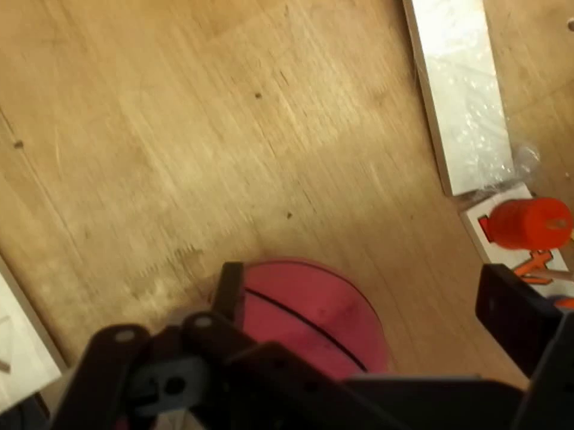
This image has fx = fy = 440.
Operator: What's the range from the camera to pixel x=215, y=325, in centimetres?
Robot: Close to 11.3 cm.
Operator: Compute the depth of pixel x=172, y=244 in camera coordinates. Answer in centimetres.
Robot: It's 31.0 cm away.
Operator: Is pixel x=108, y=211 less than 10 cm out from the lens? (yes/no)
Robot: no
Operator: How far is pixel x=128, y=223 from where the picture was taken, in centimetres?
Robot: Pixel x=128, y=223 sits about 30.6 cm away.
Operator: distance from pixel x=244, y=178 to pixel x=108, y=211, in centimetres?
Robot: 9.8 cm
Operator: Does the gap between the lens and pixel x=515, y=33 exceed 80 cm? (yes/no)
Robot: no
